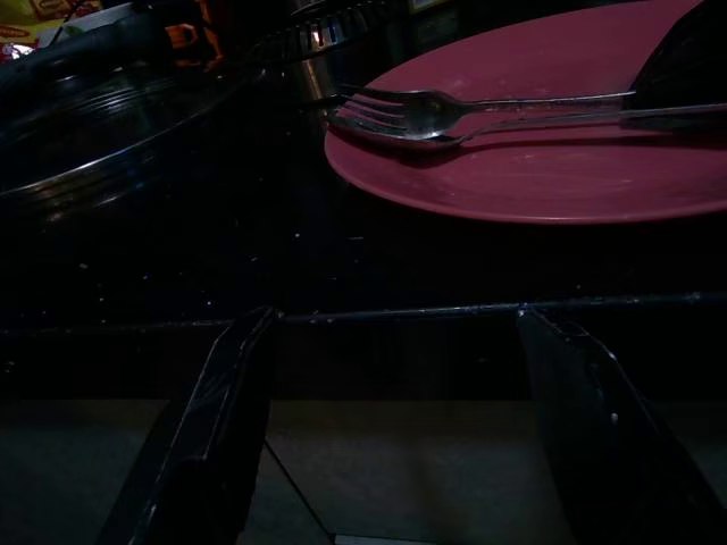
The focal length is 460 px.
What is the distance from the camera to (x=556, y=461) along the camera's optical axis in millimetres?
85

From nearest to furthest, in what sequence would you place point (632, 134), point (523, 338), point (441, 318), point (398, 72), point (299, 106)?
point (523, 338)
point (441, 318)
point (632, 134)
point (398, 72)
point (299, 106)

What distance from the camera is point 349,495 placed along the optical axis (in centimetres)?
26.4

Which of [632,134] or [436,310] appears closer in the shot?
[436,310]

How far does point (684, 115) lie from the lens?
16.4 centimetres

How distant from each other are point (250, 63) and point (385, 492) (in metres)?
0.31

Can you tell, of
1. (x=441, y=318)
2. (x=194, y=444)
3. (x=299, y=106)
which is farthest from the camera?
(x=299, y=106)

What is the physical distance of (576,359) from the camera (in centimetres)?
8.1

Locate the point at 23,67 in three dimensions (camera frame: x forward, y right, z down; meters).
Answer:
(0.389, -0.287, -0.167)

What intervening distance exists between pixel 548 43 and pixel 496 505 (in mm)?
253

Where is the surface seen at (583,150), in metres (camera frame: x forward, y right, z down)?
(0.173, 0.082, -0.044)

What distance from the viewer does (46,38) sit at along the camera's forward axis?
0.51 metres

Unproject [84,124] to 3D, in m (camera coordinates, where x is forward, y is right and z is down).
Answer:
(0.382, -0.232, -0.118)

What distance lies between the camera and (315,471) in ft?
0.83

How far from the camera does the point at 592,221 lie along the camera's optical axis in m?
0.12

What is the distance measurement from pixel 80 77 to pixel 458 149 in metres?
0.36

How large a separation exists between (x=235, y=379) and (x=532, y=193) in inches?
4.86

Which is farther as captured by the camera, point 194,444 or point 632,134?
point 632,134

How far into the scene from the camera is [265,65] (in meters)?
0.33

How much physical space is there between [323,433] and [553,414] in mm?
159

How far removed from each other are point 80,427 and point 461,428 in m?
0.22

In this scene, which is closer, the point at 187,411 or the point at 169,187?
the point at 187,411

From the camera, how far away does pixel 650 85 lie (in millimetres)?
173
